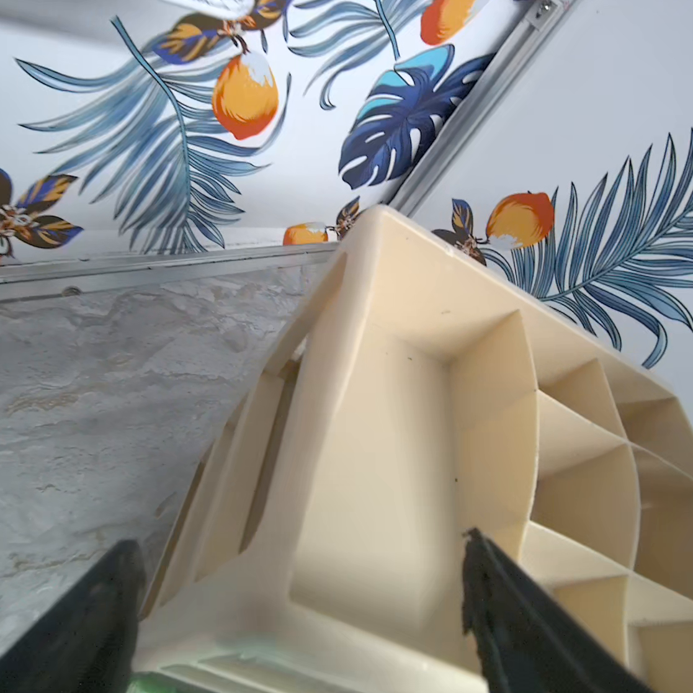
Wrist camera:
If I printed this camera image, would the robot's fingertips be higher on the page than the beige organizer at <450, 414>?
no
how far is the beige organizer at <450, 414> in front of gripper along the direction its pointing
11.4 cm
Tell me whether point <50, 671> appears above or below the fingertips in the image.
below
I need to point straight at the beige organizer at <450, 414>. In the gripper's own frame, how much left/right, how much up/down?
right: 7.6 cm / down: 4.9 cm
